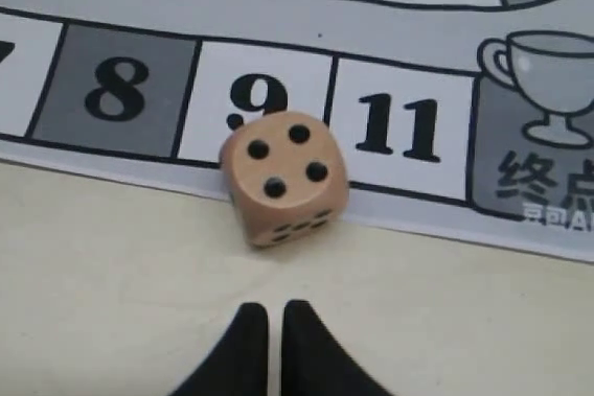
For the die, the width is 0.030m.
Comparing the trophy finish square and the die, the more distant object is the trophy finish square.
